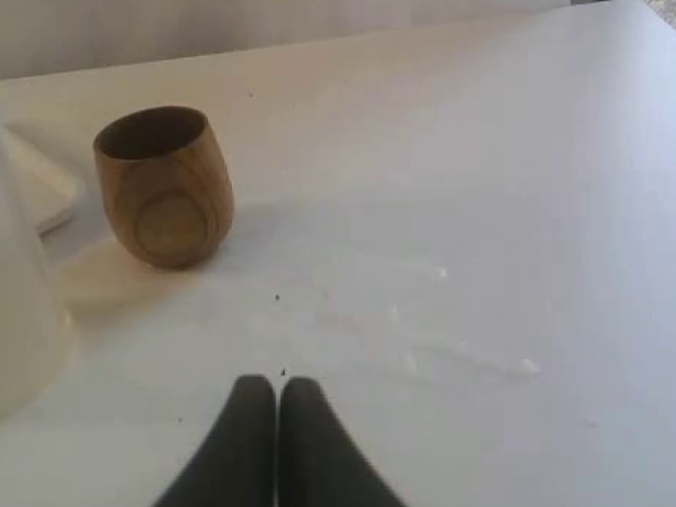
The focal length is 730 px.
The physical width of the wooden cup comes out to 0.077 meters.
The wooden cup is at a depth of 0.412 meters.
